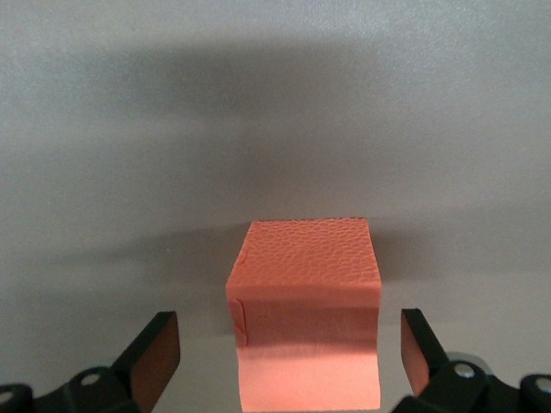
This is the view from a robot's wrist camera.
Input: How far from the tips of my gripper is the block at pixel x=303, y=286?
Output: approx 3.6 cm
